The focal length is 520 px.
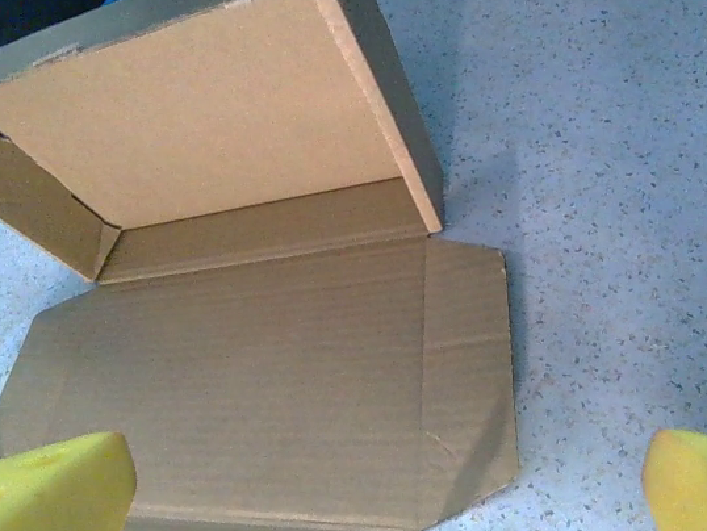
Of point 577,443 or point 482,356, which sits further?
point 482,356

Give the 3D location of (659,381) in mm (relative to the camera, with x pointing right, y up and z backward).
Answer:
(135, -51, -219)

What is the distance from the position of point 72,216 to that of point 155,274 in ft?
0.24

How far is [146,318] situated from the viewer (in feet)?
1.21

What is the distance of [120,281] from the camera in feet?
1.32

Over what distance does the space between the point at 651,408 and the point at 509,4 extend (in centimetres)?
30.3

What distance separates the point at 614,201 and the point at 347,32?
0.548 feet

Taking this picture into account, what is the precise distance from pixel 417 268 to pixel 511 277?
54 millimetres

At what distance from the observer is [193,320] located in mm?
351

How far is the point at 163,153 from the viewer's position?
0.34 meters

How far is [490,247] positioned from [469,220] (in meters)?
0.03

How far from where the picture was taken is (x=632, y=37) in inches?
12.40

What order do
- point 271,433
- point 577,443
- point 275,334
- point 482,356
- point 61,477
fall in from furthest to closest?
point 275,334 → point 271,433 → point 482,356 → point 577,443 → point 61,477

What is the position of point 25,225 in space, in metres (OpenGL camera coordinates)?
(-0.222, 0.027, -0.358)

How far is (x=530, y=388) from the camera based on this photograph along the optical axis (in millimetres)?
241

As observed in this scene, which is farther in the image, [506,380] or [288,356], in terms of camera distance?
[288,356]

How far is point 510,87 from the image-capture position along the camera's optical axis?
337 mm

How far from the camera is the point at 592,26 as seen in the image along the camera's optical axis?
33.3 cm

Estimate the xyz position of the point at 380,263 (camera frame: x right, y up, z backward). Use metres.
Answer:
(0.016, 0.001, -0.309)

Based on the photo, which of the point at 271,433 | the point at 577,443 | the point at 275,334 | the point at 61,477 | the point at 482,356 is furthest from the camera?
the point at 275,334

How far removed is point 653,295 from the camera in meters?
0.24

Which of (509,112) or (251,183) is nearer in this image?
(509,112)

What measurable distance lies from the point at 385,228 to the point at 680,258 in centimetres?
16.1
